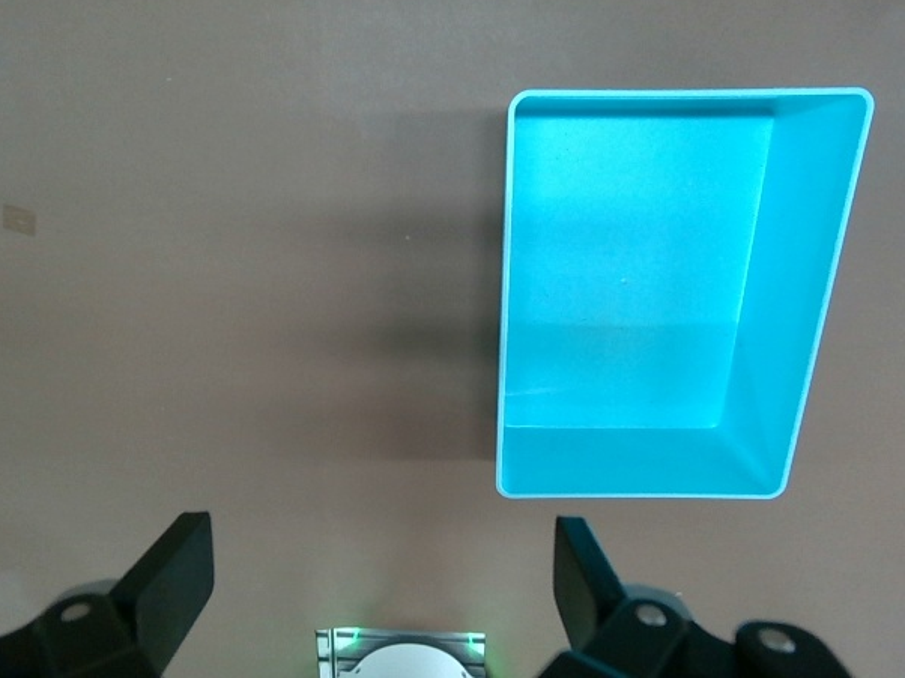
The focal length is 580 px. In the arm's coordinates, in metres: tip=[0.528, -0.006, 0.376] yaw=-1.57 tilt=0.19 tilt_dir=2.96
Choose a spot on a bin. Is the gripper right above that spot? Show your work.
Bin: pixel (806, 346)
Going straight down, the gripper lands at: (425, 260)
Error right in the image ≈ 0.293 m
Error up in the image ≈ -0.048 m
Image right, in the arm's axes = (cos(yaw), sin(yaw)) = (cos(-1.57), sin(-1.57)) = (0.001, -1.000)
Image up, in the arm's axes = (-sin(yaw), cos(yaw)) = (1.000, 0.001)
Move = error right × image right + error up × image up = 0.293 × (0.001, -1.000) + (-0.048) × (1.000, 0.001) = (-0.048, -0.293) m
Goal = tip + move = (0.528, -0.006) + (-0.048, -0.293) = (0.480, -0.299) m
Distance to move = √((-0.048)² + (-0.293)²) = 0.297 m
Lined up (within 0.02 m)? 0.297 ≥ 0.02, so no
